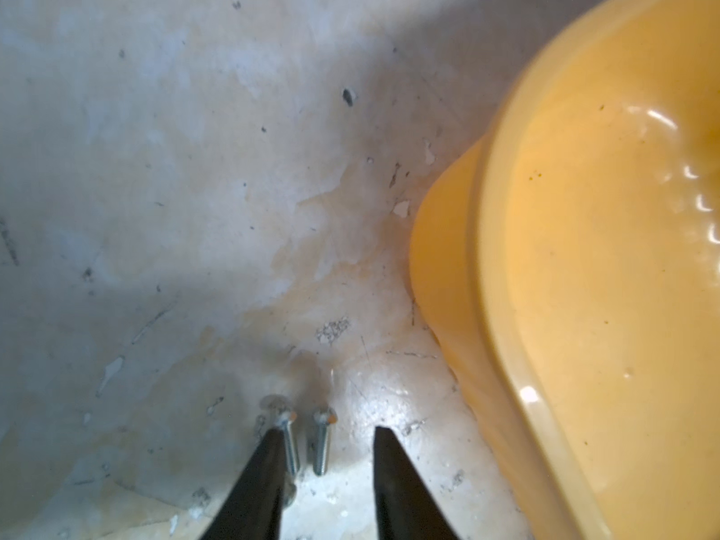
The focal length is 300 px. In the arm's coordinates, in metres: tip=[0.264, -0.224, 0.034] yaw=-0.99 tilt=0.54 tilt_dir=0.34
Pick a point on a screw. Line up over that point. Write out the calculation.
Screw: at (326, 417)
Where the gripper would land: (333, 411)
Offset right in the picture ~ -0.002 m
Offset up in the picture ~ -0.002 m
Picture right, in the arm's axes = (cos(yaw), sin(yaw)) = (cos(-0.99), sin(-0.99)) = (0.549, -0.836)
Picture up, in the arm's axes = (-sin(yaw), cos(yaw)) = (0.836, 0.549)
Move = offset right * picture right + offset up * picture up = -0.002 * (0.549, -0.836) + (-0.002) * (0.836, 0.549) = (-0.003, 0.001) m
Target = tip + move = (0.264, -0.224) + (-0.003, 0.001) = (0.261, -0.223) m
Distance to move = sqrt((-0.003)**2 + 0.001**2) = 0.003 m
Already lined up (within 0.02 m)? 0.003 < 0.02, so yes
